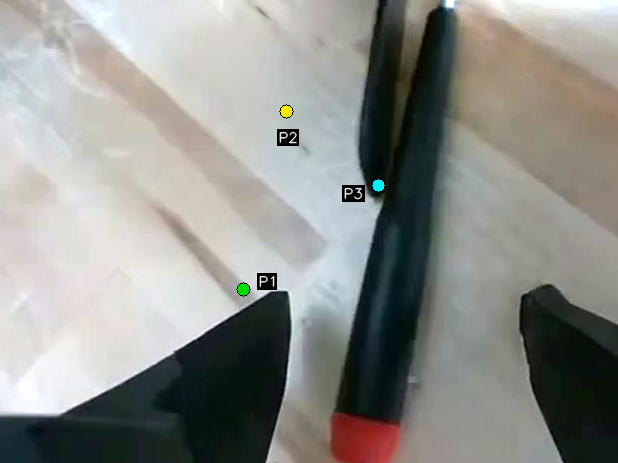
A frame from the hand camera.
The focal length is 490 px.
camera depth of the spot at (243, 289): 4.9 in
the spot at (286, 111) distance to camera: 5.2 in
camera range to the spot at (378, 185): 4.6 in
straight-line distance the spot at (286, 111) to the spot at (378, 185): 1.4 in
